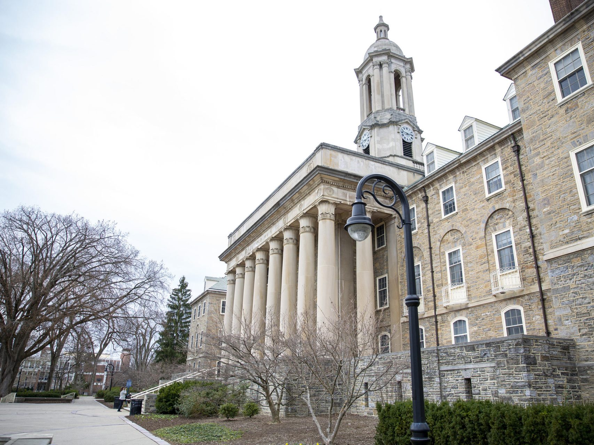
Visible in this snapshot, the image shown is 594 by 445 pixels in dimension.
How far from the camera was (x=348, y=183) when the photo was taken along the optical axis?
2870cm

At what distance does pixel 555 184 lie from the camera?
16.4 meters

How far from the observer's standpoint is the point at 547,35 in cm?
1733

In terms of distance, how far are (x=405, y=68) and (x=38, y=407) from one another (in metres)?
42.8

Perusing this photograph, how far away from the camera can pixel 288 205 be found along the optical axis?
32005mm

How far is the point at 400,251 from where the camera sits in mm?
28263

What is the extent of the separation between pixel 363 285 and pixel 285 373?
886 cm

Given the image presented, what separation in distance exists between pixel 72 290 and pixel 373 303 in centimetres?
2572

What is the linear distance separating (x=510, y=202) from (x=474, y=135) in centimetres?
580

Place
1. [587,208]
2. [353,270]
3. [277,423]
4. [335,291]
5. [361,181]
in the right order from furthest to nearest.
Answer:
[353,270] → [335,291] → [277,423] → [587,208] → [361,181]

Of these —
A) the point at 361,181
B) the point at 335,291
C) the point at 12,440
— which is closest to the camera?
the point at 361,181

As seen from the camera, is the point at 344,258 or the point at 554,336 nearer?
the point at 554,336

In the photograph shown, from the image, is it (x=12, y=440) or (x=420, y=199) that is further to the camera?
(x=420, y=199)

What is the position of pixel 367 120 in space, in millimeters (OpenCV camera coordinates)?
(6806, -9861, 41392)

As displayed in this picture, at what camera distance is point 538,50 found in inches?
704

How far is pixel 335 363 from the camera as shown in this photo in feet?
45.6

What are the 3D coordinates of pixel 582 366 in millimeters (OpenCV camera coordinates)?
(9341, 4703, 13853)

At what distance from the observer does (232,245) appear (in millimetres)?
42493

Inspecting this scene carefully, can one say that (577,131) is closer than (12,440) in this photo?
No

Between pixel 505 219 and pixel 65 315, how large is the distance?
105ft

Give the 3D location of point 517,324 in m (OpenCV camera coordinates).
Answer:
(9.87, 4.56, 19.01)

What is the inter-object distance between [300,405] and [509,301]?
11.7 meters

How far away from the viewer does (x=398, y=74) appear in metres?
43.9
